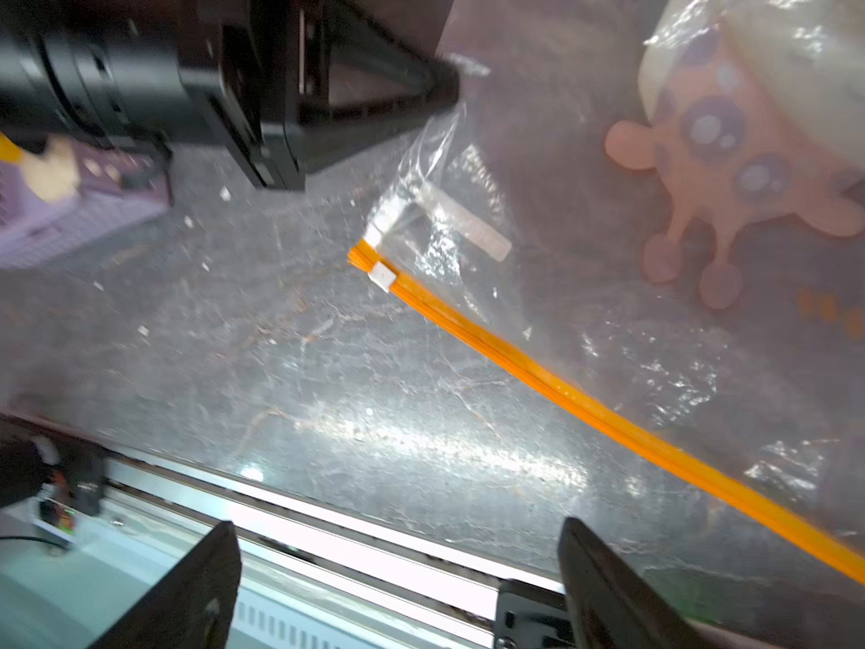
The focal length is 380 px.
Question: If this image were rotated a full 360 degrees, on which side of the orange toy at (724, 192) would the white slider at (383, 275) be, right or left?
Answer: left

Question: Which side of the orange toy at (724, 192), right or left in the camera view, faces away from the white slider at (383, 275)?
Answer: right

